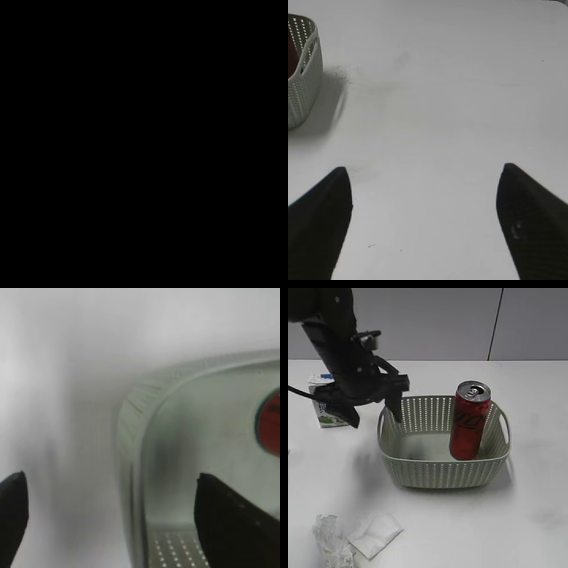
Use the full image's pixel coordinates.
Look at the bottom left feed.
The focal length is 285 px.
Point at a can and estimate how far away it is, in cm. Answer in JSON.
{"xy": [275, 424], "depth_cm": 18.8}
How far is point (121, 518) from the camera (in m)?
0.21
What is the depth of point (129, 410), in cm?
19.1
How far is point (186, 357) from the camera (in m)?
0.19
